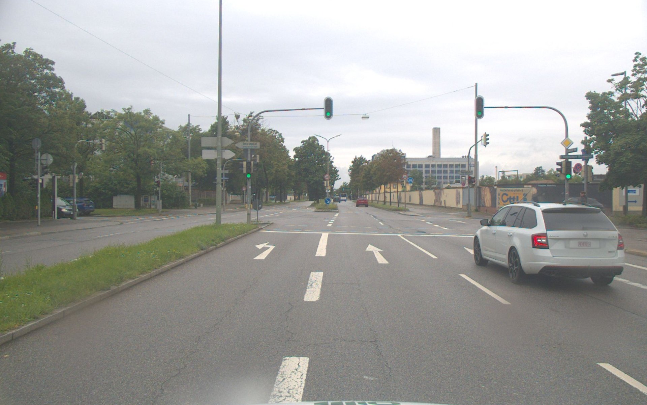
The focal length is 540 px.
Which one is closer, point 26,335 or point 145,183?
point 26,335

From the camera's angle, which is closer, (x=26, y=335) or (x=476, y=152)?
(x=26, y=335)

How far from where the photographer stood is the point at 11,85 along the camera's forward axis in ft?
112

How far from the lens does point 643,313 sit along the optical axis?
300 inches

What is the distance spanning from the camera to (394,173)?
64.0 meters

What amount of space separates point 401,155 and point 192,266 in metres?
53.7

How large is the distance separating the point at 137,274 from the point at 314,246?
7.96m

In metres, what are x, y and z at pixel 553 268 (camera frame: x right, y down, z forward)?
(3.52, 1.03, 8.52)

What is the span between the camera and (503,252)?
10.9m

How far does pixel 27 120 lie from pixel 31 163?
3455mm

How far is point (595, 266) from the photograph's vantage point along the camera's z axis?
8322mm

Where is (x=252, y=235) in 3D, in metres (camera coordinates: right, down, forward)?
(-2.94, 1.34, 21.02)

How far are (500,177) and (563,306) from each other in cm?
3852

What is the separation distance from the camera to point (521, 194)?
1708 inches

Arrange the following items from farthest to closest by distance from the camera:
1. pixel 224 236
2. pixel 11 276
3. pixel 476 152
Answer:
1. pixel 476 152
2. pixel 224 236
3. pixel 11 276

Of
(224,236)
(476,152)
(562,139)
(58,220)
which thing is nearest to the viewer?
(224,236)

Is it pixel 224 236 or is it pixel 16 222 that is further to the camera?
pixel 16 222

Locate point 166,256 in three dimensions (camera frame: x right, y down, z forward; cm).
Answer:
(-345, 116, 1154)

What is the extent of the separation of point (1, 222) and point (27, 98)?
6916 millimetres

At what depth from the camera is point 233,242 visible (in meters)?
17.9

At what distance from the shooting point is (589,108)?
93.7 feet

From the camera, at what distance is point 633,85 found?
27.5 meters

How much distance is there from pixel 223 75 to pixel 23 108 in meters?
17.6
